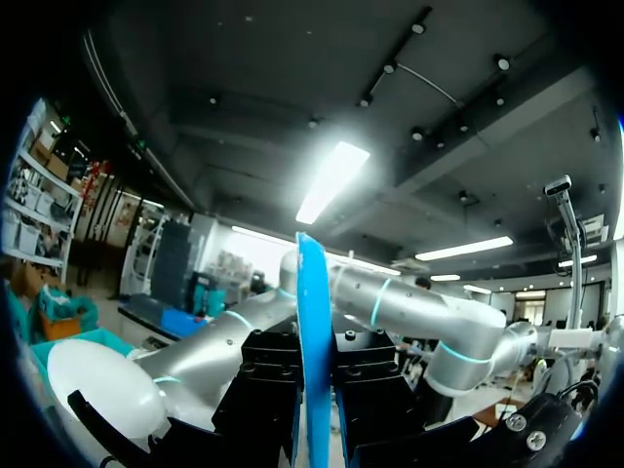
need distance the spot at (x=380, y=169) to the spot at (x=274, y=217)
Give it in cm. 304.1
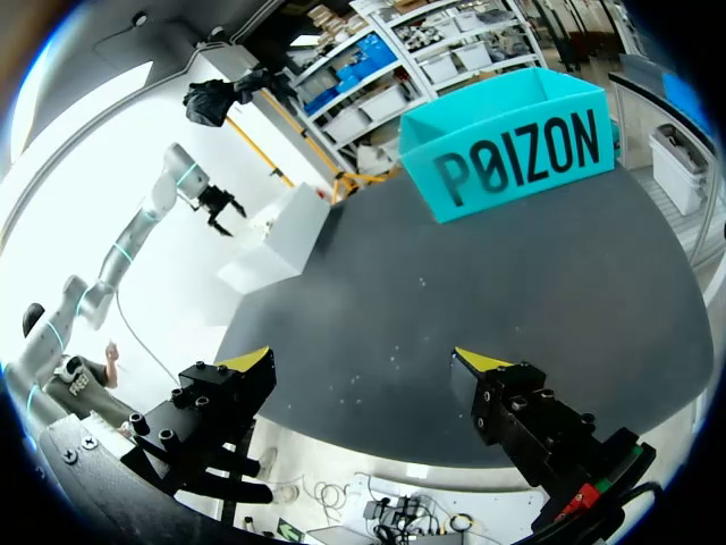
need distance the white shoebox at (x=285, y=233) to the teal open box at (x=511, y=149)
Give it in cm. 56.7
